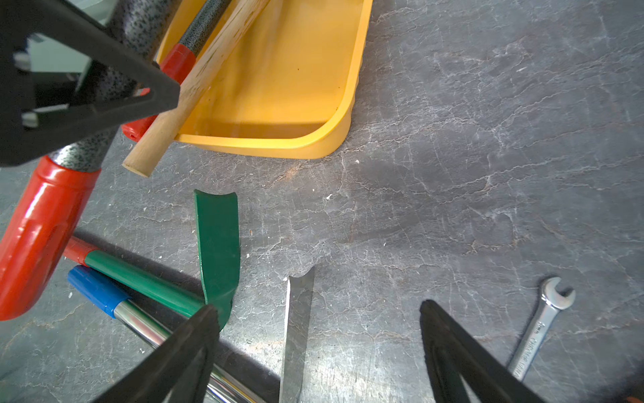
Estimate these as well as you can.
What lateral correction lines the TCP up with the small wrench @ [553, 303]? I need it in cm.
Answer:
18.1 centimetres to the right
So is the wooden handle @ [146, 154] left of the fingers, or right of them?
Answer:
Left
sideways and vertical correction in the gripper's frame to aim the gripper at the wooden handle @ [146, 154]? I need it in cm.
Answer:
16.2 centimetres to the left, 2.5 centimetres up
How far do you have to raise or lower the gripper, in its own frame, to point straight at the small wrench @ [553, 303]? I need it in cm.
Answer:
5.9 centimetres down
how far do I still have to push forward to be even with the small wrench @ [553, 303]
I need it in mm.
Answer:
59 millimetres
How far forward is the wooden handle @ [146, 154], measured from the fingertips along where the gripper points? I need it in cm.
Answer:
14.2 centimetres
